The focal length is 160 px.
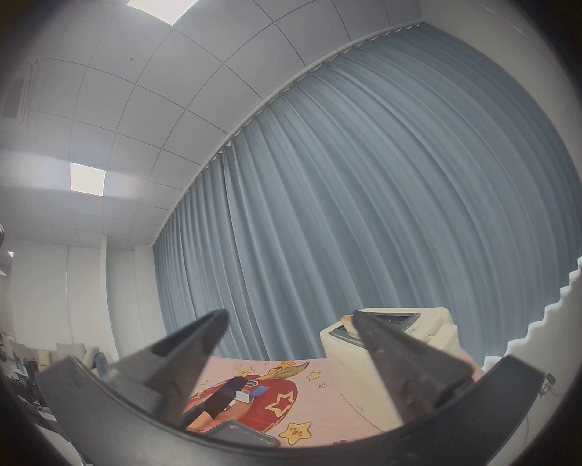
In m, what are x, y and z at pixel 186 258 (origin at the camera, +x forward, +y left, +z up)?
(1.950, 1.454, -0.360)

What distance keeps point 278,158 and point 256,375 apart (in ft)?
4.618

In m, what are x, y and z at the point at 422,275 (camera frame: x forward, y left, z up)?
(0.691, -0.713, -0.229)

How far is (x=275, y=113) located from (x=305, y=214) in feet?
3.761

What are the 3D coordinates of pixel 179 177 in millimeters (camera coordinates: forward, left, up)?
(1904, 1587, 787)

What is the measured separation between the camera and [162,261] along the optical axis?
2.544 metres

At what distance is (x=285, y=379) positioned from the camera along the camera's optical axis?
1.208 ft

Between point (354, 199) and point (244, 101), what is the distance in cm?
155.1

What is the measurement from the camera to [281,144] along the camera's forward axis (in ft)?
4.187

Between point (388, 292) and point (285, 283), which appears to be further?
point (285, 283)

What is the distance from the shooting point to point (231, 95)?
1.243 m

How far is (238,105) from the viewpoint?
1.372m

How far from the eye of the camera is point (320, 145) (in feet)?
3.486

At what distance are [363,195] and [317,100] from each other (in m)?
0.977

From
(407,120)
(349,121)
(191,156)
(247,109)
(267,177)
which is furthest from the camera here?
(191,156)

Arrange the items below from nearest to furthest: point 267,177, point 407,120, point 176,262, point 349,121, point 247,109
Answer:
point 407,120 < point 349,121 < point 267,177 < point 247,109 < point 176,262

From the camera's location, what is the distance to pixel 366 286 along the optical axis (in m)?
0.838

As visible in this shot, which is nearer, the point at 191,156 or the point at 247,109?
the point at 247,109

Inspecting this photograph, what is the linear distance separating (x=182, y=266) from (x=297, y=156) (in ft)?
7.004

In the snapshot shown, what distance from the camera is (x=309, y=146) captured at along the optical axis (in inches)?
44.86

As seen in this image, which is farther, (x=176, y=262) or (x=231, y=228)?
(x=176, y=262)

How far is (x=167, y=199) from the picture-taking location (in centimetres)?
214.5

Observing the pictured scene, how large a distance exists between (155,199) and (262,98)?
2.160 m
